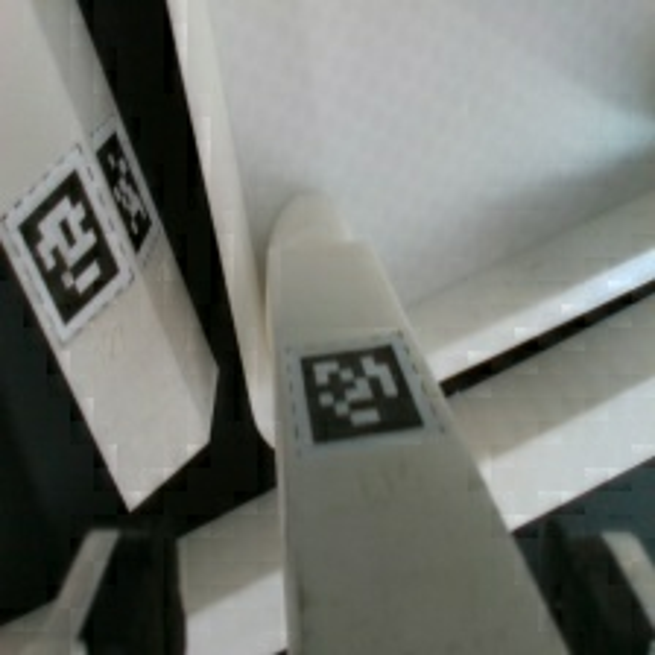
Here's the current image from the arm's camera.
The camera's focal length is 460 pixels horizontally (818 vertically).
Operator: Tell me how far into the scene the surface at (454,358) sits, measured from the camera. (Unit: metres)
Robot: Maybe 0.166 metres.
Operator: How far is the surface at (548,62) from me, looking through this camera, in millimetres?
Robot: Its depth is about 167 millimetres.
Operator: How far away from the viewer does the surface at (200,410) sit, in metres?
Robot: Around 0.152 metres.
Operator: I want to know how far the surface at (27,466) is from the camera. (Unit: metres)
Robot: The depth is 0.179 metres.
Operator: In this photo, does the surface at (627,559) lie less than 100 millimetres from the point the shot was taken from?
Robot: Yes
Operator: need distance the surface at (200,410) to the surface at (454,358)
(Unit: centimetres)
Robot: ~8.9 centimetres
